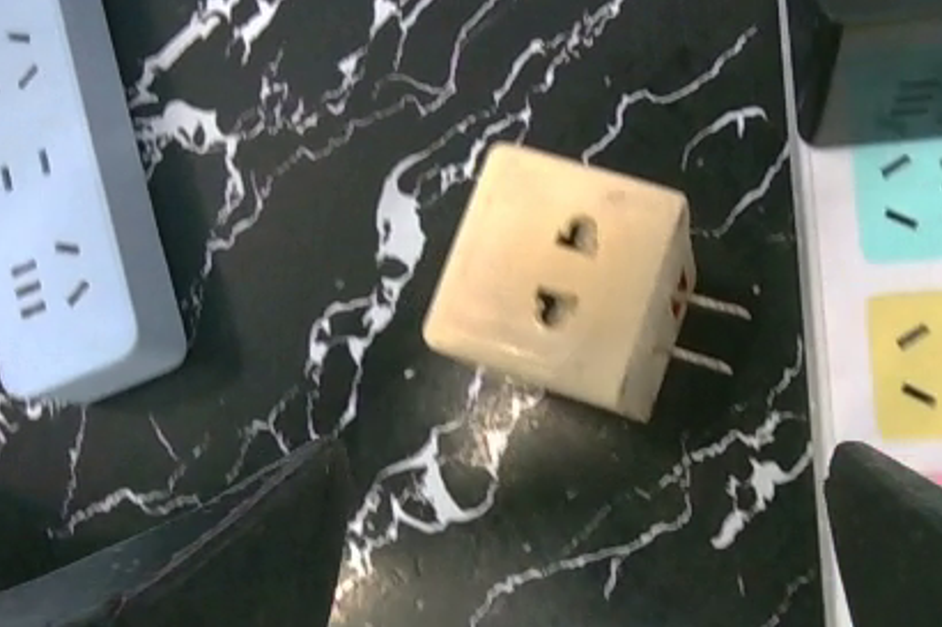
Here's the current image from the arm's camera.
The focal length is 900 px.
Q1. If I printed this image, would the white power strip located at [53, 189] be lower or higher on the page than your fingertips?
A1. In the image, the white power strip located at [53, 189] appears higher than the fingertips.

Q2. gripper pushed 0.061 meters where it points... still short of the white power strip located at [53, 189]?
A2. Yes.

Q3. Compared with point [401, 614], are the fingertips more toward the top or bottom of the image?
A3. The fingertips are closer to the top edge than point [401, 614].

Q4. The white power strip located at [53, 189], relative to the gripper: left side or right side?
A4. Confirmed: left.

